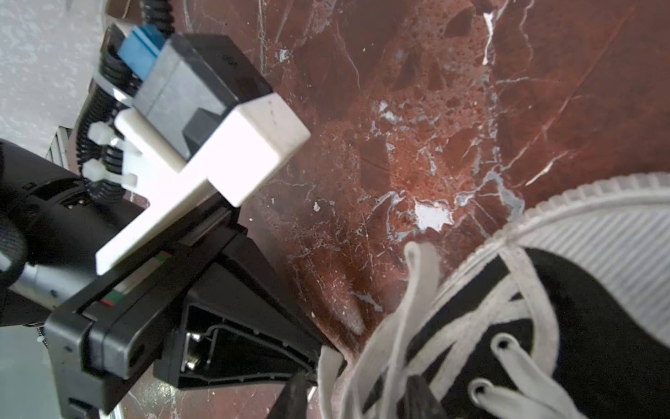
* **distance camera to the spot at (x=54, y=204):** 14.5 centimeters
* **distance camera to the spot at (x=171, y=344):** 14.2 centimeters
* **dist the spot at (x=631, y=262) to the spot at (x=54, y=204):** 21.9 centimeters
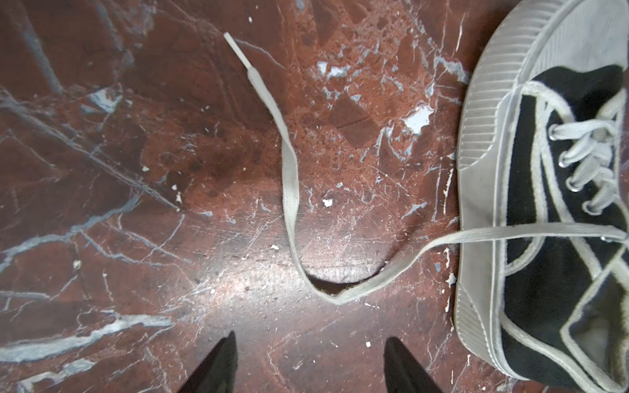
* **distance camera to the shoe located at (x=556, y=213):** 15.2 centimeters
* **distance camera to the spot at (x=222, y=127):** 13.9 centimeters
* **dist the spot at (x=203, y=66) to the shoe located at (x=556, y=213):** 20.7 centimeters
